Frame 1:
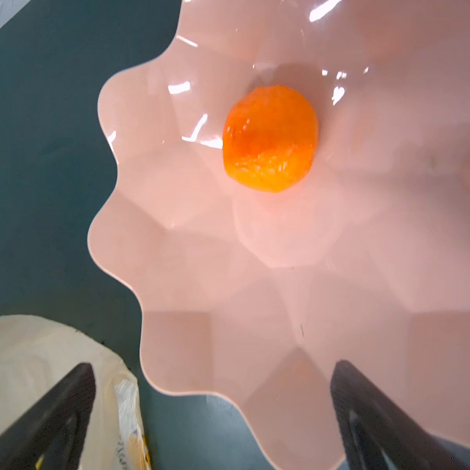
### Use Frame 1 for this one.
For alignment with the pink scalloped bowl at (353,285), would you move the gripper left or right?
Right.

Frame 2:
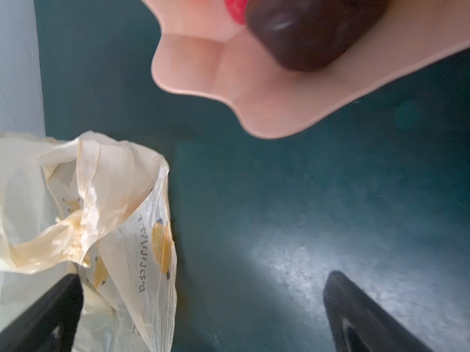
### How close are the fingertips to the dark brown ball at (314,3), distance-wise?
About 11.6 cm.

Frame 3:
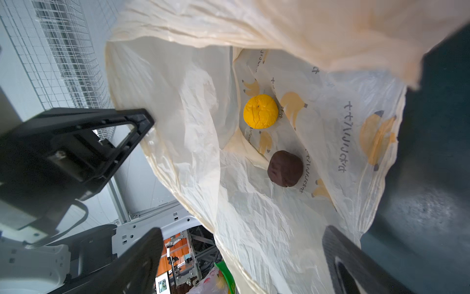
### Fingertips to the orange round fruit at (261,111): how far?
About 23.4 cm.

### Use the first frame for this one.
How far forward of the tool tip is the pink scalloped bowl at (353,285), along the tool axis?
About 6.1 cm.

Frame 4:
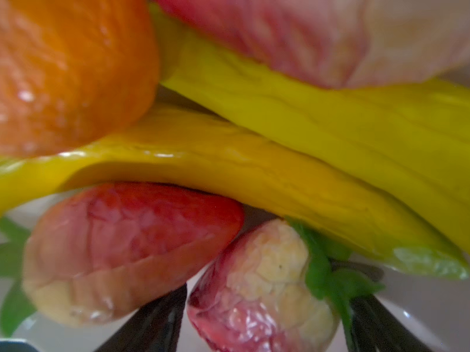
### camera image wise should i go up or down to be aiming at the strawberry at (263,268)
Up.

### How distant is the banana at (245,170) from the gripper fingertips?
About 5.8 cm.

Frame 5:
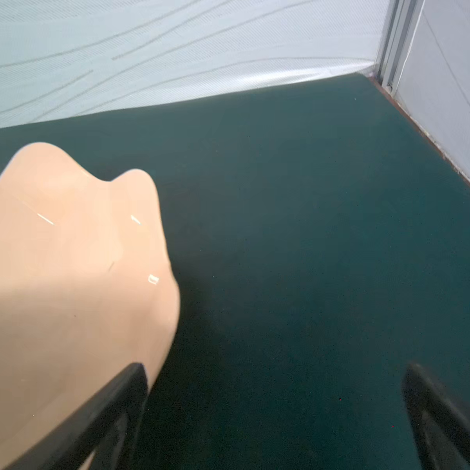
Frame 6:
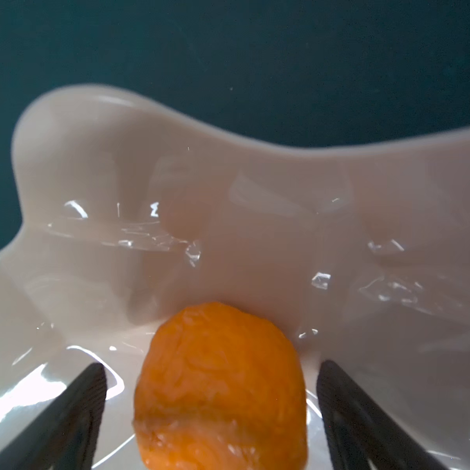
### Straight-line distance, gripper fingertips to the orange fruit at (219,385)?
About 2.7 cm.

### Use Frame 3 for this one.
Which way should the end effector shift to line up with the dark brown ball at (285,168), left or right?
Right.

